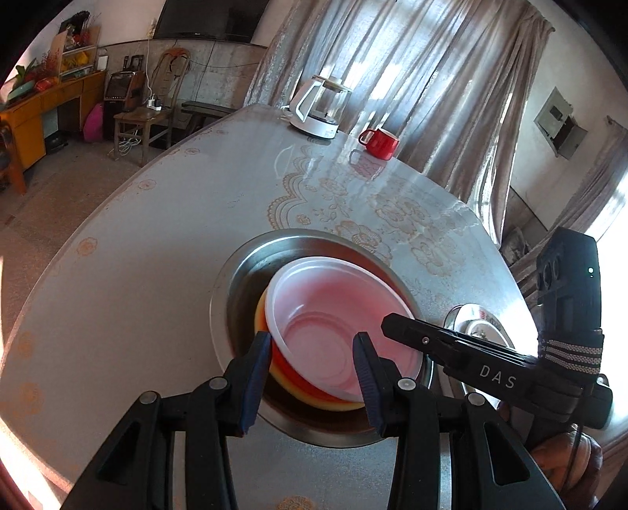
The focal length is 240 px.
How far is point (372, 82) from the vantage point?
4.191 feet

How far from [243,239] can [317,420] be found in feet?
0.633

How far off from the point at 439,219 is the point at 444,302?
0.318 m

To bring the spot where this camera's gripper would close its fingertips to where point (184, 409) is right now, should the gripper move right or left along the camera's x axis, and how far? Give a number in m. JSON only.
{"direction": "left", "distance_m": 0.043}

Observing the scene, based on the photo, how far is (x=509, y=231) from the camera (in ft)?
6.889

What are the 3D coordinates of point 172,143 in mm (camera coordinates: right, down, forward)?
(-1224, -1136, 1624)

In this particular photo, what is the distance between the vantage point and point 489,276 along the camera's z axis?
48.0 centimetres

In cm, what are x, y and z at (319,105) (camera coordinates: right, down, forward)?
(5.6, -123.1, 145.8)

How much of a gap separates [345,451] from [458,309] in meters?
0.206

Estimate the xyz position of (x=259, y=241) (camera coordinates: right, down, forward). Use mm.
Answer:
(-40, -24, 178)

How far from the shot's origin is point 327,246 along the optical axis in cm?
21.1

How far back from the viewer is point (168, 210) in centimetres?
23.0

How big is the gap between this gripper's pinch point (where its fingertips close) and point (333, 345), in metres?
0.055

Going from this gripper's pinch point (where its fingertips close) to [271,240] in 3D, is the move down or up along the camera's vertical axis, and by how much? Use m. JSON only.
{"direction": "up", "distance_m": 0.060}

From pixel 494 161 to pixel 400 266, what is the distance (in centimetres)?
194.4

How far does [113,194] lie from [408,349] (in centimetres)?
35.0

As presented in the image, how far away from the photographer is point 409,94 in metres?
1.305

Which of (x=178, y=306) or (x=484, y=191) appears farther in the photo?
(x=484, y=191)

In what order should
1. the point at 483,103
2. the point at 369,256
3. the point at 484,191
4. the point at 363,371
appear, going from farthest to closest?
the point at 484,191 > the point at 483,103 > the point at 369,256 > the point at 363,371

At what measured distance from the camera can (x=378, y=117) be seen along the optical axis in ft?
4.877

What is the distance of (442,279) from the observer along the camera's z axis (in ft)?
1.188

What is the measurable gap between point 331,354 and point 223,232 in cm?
16.5

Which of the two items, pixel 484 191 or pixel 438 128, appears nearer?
pixel 438 128

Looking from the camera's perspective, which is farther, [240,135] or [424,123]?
[424,123]

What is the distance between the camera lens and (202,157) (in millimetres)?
321

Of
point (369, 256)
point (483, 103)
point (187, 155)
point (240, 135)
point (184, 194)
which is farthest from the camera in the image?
point (483, 103)

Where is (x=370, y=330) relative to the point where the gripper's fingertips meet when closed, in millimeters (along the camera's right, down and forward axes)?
(47, 12, 56)
